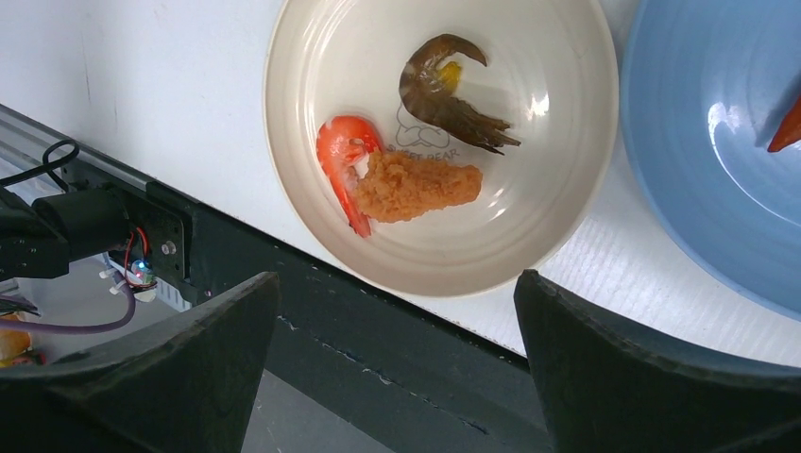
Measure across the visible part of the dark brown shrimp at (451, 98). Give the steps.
Physical size ≈ 5.9 cm
Opposite edges: (429, 40), (469, 145)
Size in pixels = √((469 - 429)² + (145 - 40)²) = 112 px
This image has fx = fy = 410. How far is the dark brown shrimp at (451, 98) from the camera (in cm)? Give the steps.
Distance from the camera = focal length × physical size / size in pixels = 410 × 5.9 / 112 = 21.6 cm
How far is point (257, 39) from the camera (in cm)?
27.5
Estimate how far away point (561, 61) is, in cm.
19.0
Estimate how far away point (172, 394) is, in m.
0.080
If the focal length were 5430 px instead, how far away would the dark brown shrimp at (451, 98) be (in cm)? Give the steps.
Distance from the camera = focal length × physical size / size in pixels = 5430 × 5.9 / 112 = 286.0 cm
